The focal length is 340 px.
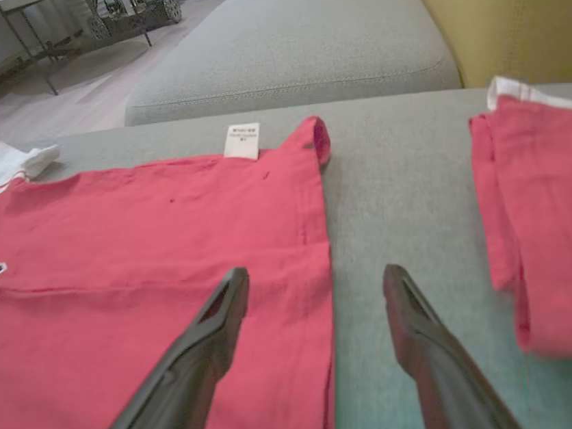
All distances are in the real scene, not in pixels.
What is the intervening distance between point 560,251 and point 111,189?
293 mm

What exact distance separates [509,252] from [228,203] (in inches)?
6.50

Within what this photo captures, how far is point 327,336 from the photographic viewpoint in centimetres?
14.5

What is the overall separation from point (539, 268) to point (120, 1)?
311.8 centimetres

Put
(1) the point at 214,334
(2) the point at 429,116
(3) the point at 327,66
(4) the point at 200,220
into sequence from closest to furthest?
(1) the point at 214,334
(4) the point at 200,220
(2) the point at 429,116
(3) the point at 327,66

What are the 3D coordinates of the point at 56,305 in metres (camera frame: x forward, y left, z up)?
(0.202, 0.132, -0.053)

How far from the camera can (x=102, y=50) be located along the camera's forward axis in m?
2.43

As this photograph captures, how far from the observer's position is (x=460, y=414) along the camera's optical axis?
0.198ft

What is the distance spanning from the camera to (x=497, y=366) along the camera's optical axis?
0.13 m

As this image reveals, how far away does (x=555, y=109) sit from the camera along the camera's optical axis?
0.535ft

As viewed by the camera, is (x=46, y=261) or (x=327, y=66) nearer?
(x=46, y=261)

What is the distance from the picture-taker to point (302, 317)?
0.509 ft

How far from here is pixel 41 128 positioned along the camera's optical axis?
5.141 feet

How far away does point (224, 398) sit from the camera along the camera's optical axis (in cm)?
14.1

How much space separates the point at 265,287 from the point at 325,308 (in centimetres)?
3.2

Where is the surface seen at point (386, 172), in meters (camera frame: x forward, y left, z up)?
(0.224, -0.068, 0.028)

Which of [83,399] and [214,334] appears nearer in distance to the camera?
[214,334]

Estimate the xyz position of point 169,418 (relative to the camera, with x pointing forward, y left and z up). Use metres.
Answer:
(0.063, 0.021, -0.038)

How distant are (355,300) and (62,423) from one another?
143 millimetres

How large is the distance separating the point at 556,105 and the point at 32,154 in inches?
17.06

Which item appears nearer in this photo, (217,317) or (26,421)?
(217,317)

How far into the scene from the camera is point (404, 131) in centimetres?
25.9

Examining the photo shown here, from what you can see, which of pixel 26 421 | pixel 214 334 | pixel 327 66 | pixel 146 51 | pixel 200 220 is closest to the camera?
pixel 214 334
